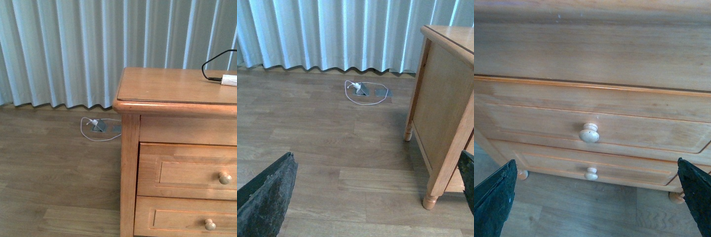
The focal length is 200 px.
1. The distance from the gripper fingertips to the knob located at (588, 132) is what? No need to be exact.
131 millimeters
